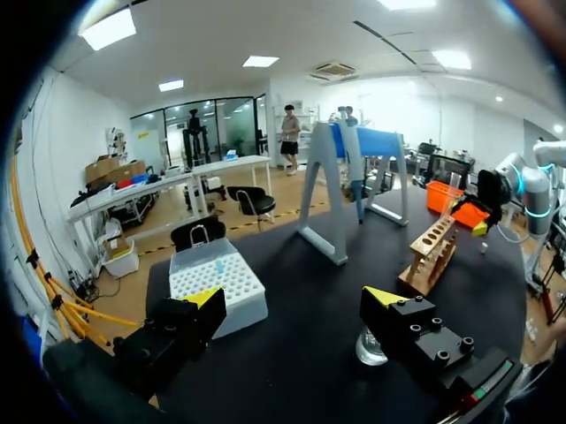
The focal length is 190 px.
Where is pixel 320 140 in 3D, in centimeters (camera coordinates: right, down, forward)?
(5.1, -14.6, 31.4)

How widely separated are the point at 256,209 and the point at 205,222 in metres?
0.50

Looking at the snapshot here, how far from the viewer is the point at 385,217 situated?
549 millimetres

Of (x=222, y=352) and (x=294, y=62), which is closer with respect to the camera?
(x=222, y=352)

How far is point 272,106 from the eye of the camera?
13.787 feet

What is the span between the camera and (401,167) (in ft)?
1.48

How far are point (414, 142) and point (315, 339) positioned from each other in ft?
19.43

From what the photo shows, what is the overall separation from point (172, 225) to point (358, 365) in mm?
2217

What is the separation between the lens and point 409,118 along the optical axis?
4.06 m

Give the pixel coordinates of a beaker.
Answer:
(371, 346)

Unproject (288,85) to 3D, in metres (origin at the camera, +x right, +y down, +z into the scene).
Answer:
(-0.089, -3.649, 4.075)

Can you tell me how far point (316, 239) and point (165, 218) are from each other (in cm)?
280.9

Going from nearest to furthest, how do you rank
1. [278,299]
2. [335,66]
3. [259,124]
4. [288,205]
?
1. [278,299]
2. [288,205]
3. [335,66]
4. [259,124]

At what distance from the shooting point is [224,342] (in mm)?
218

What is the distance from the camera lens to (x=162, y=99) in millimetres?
3535

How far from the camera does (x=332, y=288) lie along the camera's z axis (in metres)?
0.32

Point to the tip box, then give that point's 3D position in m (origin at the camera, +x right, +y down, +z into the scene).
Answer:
[217, 283], at (-0.108, 0.089, 0.245)

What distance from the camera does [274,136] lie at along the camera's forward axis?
462.9cm

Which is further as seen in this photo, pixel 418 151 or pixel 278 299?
pixel 418 151
